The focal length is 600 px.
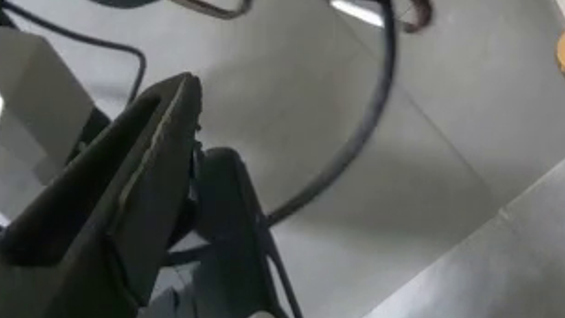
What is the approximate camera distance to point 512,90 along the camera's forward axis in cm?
66.5

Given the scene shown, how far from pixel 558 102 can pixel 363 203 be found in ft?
0.896

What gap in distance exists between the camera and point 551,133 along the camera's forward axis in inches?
28.00

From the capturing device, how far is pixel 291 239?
0.808 metres

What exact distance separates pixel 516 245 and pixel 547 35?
1.050 feet

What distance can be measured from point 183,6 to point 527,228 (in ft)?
1.770

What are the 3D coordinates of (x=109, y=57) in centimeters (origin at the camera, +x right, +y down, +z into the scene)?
(-16.3, -9.9, 61.6)

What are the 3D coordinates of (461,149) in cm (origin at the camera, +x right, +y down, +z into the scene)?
(22.0, -1.0, 72.1)

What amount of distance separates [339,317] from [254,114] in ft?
1.315

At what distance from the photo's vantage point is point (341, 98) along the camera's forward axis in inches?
26.02

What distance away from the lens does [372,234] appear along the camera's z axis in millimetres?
809

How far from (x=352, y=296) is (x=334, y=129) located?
12.33 inches

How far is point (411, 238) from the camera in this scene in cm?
82.0

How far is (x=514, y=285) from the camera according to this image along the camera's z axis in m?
0.798

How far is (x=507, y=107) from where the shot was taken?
2.233 feet

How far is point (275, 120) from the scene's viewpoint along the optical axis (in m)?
0.675

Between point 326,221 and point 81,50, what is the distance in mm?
355

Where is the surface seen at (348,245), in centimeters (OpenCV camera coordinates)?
(9.2, 11.5, 82.0)
